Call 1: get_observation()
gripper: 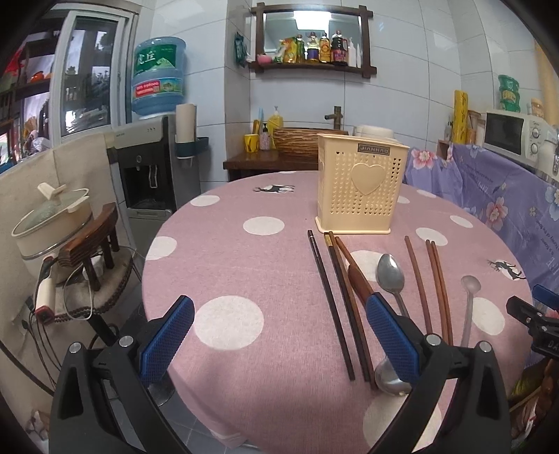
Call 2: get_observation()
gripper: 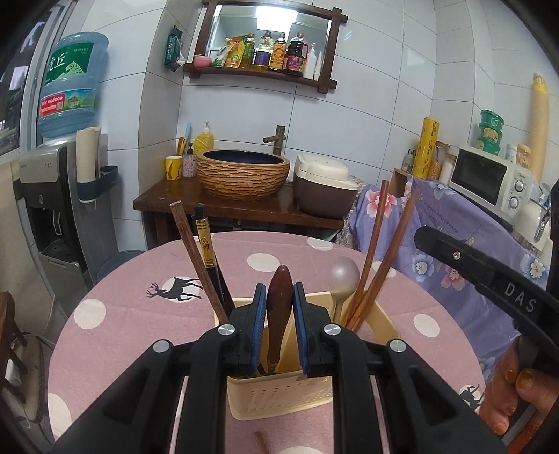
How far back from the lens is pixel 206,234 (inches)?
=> approximately 5.0in
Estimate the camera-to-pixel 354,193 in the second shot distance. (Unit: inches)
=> approximately 28.0in
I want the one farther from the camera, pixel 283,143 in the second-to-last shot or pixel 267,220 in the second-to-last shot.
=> pixel 283,143 in the second-to-last shot
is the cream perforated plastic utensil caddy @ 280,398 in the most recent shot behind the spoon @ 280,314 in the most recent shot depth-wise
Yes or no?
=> yes
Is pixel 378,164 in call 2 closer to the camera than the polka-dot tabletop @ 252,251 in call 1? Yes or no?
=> no
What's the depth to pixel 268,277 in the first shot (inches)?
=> approximately 10.0in
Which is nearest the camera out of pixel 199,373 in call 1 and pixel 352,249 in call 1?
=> pixel 199,373 in call 1
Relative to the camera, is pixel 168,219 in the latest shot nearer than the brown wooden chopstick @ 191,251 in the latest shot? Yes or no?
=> no
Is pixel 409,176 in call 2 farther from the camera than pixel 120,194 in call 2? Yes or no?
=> yes
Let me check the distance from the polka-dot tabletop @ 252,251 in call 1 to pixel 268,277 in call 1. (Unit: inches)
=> approximately 2.4in
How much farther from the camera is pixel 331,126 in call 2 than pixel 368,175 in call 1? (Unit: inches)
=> 28.8in
